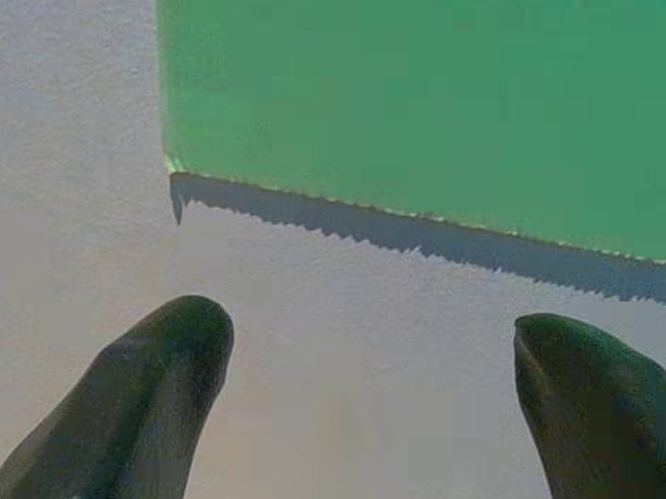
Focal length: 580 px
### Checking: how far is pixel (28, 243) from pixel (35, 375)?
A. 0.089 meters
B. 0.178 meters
A.

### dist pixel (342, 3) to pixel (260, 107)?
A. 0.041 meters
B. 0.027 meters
A.

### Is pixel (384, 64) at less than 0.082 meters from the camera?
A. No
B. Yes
A.

